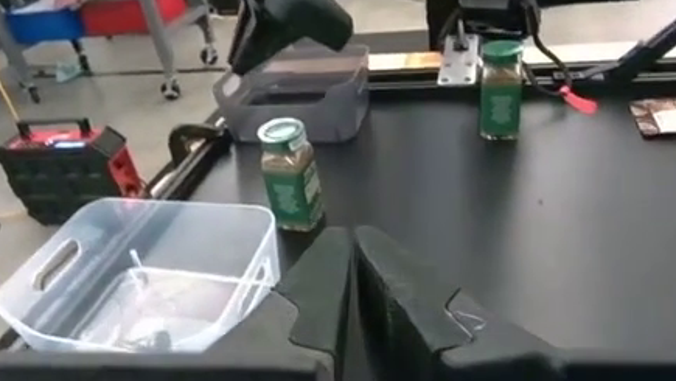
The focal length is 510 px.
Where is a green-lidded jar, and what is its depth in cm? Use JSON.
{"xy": [291, 178], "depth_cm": 47.7}
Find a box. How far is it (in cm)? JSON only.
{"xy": [153, 271], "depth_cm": 49.6}
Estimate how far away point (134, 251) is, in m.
0.496
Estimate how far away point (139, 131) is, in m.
2.895
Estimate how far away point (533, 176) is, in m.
0.520
